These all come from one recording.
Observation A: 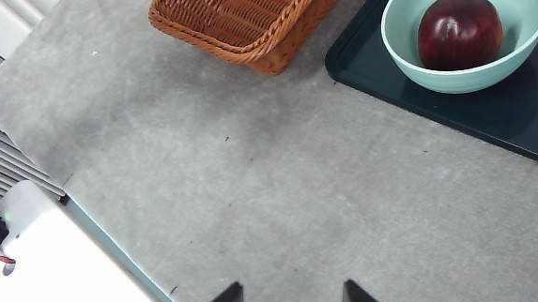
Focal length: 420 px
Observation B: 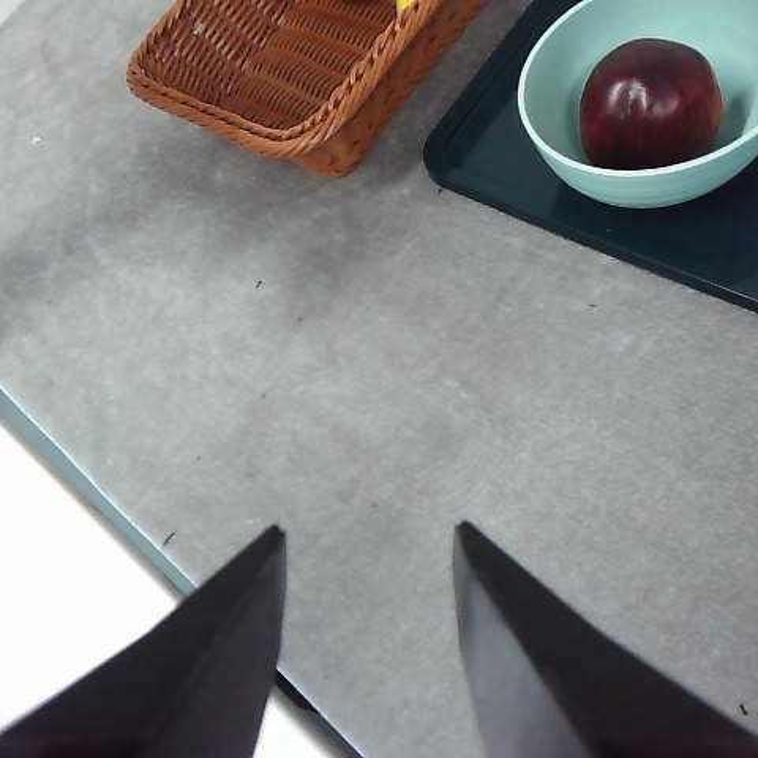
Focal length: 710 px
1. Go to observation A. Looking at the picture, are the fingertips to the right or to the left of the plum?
left
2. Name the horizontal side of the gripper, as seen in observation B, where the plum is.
right
